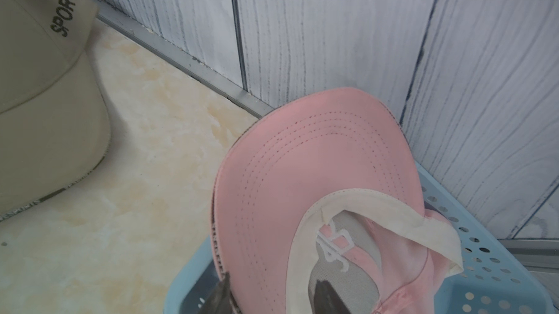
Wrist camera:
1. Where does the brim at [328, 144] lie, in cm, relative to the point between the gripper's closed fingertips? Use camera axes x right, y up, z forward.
(3.8, 6.6, 5.3)
